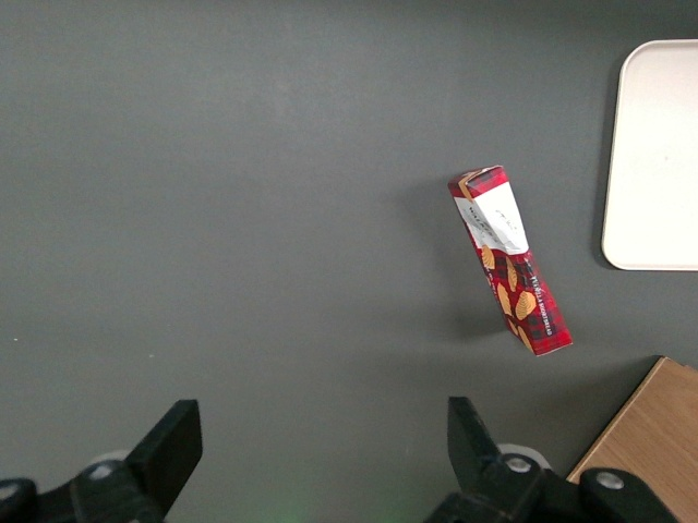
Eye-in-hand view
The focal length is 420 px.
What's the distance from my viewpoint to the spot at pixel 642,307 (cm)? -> 54.4 cm
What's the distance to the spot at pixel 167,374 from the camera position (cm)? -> 60.7 cm
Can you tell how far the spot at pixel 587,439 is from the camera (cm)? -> 57.9 cm
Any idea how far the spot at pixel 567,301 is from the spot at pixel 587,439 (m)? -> 0.200 m
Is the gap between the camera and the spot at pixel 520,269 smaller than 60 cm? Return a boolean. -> true
